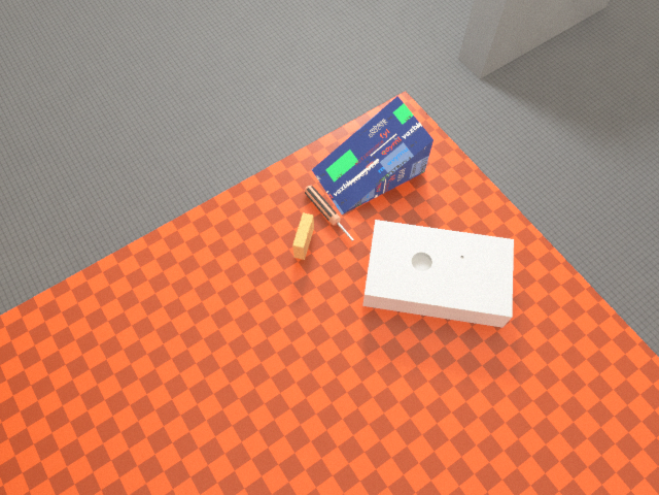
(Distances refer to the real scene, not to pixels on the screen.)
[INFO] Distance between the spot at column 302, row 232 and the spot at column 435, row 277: 187 mm
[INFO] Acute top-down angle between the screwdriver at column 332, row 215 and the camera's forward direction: 37°
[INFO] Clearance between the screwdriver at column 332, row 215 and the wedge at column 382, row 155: 10 mm
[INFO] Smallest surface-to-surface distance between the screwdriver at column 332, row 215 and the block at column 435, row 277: 25 mm
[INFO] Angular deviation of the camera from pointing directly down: 26°
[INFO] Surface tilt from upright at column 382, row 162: 61°
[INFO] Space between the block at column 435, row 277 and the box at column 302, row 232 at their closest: 85 mm
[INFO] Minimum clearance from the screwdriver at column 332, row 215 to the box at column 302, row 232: 21 mm
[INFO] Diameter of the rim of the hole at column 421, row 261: 28 mm
